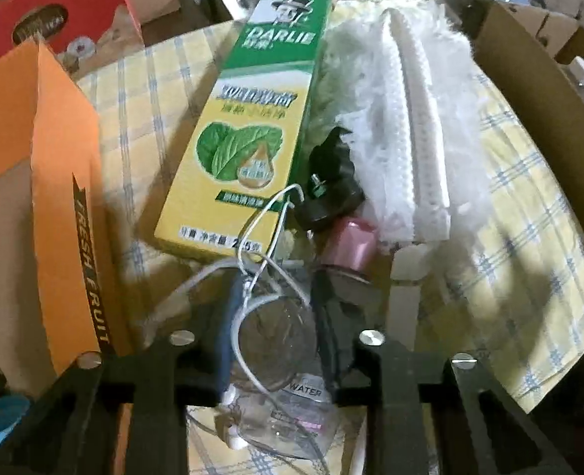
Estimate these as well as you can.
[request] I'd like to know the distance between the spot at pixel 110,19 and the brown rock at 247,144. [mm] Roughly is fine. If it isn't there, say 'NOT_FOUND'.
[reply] NOT_FOUND
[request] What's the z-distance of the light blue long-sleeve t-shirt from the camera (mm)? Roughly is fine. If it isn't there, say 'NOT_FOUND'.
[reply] NOT_FOUND
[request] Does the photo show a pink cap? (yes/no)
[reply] yes
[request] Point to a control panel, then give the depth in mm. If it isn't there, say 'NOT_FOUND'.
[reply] NOT_FOUND
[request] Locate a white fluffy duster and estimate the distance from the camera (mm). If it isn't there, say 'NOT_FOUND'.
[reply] 403,115, 157 millimeters
